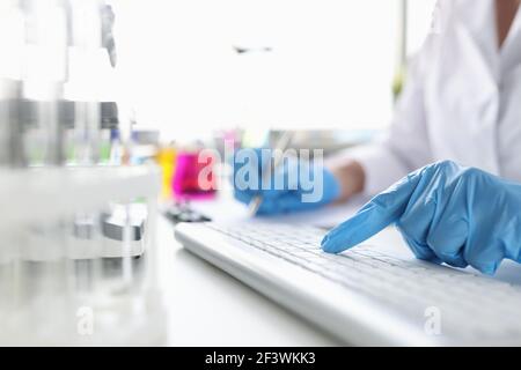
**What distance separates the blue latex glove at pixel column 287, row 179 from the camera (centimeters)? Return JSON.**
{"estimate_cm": 101.2}

